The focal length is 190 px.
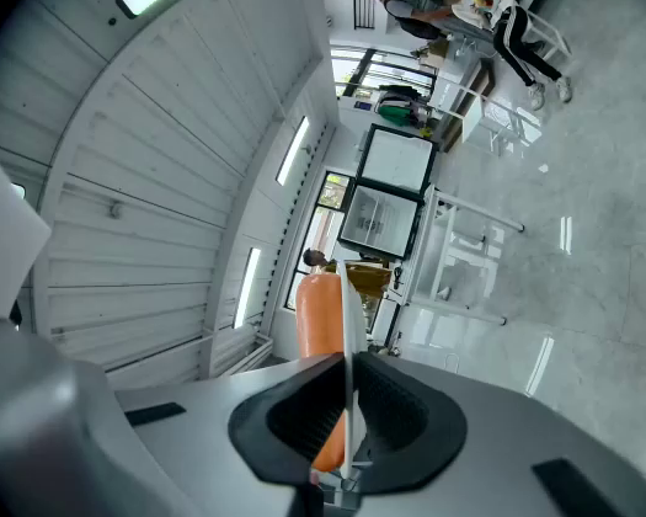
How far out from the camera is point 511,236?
0.972m

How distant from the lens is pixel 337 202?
12.878 feet

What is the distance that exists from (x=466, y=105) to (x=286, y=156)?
303.6 cm

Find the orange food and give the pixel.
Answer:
[318, 313]

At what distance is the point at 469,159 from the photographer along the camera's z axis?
1.893 meters

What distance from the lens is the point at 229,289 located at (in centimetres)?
273.7

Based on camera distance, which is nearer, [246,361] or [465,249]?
[465,249]

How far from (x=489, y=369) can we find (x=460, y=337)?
47.8cm

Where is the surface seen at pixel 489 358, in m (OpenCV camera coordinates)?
(1.133, 0.712, 0.881)

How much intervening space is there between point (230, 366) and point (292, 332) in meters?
1.365

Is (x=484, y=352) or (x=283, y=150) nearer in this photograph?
(x=484, y=352)

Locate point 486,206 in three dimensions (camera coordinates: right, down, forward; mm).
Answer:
(1591, -540, 1375)

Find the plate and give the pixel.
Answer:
(346, 318)

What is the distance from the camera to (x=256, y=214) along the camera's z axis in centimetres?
294.3

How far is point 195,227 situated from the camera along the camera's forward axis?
74.64 inches

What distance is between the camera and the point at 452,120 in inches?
98.88

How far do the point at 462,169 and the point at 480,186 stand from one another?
77.1cm

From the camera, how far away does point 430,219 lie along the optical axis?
991 millimetres
